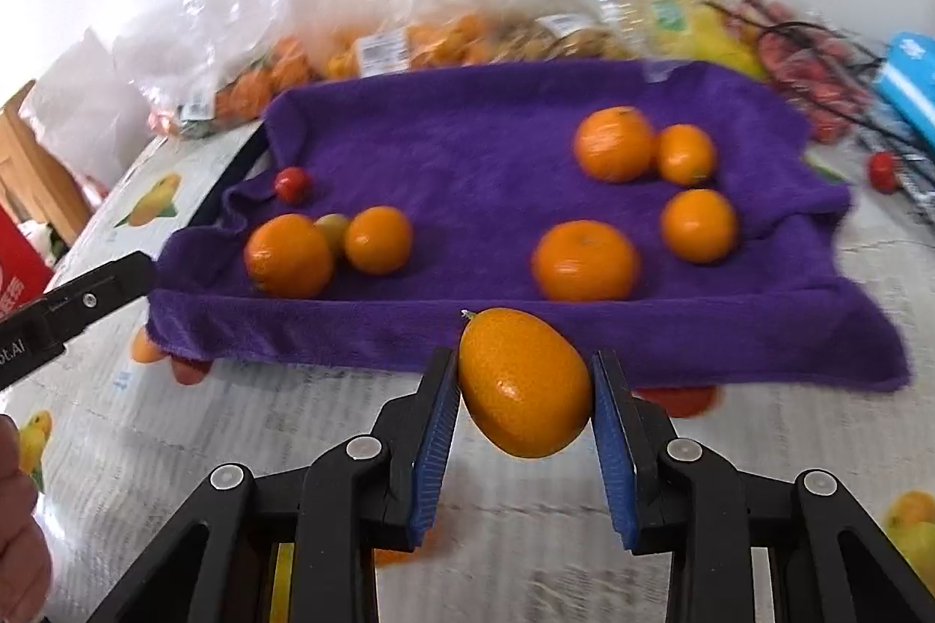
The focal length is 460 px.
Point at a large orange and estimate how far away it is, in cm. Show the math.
Pixel: (583, 260)
Endpoints: (532, 261), (639, 261)
Span in pixels = 639 - 532 = 107 px
True span ≈ 4.5 cm
Distance from the camera = focal length × true span / span in pixels = 460 × 4.5 / 107 = 19.3 cm
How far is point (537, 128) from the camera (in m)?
0.298
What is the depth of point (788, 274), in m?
0.176
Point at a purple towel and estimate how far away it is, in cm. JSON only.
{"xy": [471, 149], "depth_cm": 28.8}
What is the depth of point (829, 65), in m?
0.274
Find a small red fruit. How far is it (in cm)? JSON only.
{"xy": [292, 183], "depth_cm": 25.4}
